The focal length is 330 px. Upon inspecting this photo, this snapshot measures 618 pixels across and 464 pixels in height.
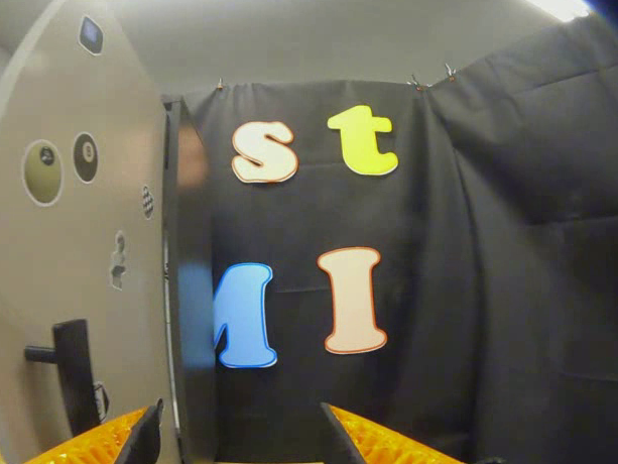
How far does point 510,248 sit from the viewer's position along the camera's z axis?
0.788 meters

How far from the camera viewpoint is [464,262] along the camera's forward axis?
2.906 ft

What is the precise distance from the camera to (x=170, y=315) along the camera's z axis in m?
0.457

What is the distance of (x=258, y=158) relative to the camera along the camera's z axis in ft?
3.259

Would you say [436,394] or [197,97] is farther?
[197,97]

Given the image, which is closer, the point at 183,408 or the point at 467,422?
the point at 183,408

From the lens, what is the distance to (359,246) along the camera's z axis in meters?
0.925

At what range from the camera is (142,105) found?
1.335 ft

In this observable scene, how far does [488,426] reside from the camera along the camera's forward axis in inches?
26.91

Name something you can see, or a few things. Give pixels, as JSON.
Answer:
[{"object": "cabinet door", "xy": [64, 287]}]

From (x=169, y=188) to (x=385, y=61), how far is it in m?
1.202

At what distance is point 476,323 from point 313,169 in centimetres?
69.8

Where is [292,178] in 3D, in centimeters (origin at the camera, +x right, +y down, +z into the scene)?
(-4.3, -18.5, 97.8)

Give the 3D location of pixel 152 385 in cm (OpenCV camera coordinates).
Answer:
(-20.6, 23.6, 36.3)

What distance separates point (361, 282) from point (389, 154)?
467mm

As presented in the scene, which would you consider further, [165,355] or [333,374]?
[333,374]

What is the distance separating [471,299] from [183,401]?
31.30 inches

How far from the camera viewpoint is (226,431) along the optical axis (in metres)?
0.767
